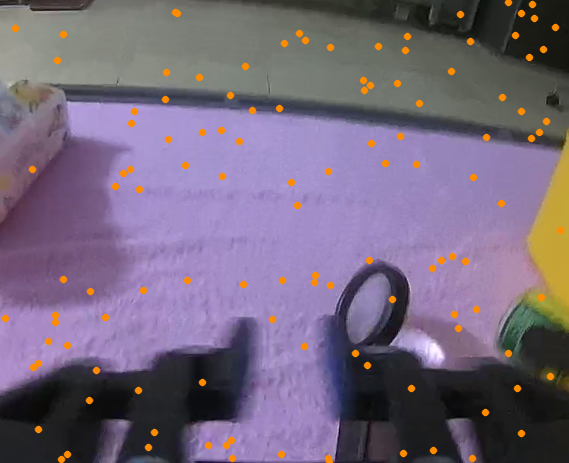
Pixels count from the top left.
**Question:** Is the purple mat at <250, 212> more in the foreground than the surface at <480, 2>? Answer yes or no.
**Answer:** yes

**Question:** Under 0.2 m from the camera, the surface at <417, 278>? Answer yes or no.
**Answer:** no

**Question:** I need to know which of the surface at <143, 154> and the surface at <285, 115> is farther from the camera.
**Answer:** the surface at <285, 115>

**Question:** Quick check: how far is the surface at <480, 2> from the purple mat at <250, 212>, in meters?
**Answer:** 2.376 m

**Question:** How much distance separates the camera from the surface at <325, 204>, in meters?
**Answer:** 0.412 m

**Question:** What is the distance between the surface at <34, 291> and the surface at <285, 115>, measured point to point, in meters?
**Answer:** 0.324 m

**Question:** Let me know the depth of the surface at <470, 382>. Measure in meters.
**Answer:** 0.085 m

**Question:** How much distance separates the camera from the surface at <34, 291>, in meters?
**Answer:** 0.294 m

